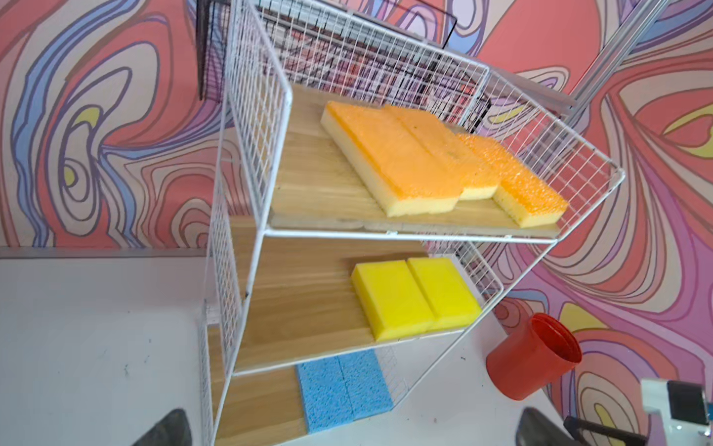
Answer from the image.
Depth of the point at x=527, y=137 from the viewer? [millimetres] Leave out the unit.
Answer: 819
Give me the depth of the point at x=351, y=214. [millimetres] Leave out the unit.
Answer: 220
Compute the norm of the vector from the point at x=44, y=188 to the point at x=351, y=214. [millimetres] Leave out the unit.
Answer: 572
depth from camera for the point at x=420, y=179
[millimetres] Leave out the unit.
Answer: 249
